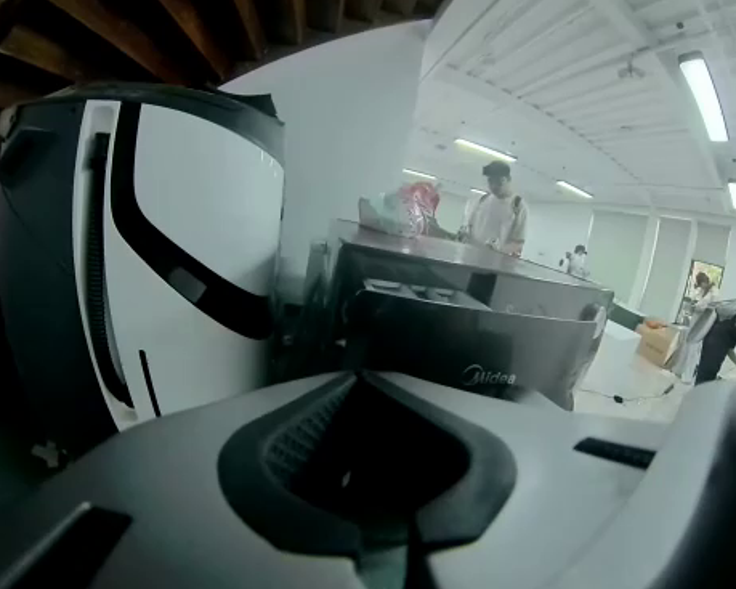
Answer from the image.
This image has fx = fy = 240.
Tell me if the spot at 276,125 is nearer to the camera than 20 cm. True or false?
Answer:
false
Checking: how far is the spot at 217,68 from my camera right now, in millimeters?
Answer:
I'd estimate 935 mm.
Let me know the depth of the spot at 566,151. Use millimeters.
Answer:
About 3056 mm.
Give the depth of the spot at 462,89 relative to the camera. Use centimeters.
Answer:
210.2 cm or so.
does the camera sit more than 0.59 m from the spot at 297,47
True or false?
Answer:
true
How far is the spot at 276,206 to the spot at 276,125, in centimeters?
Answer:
Roughly 18.2 cm.
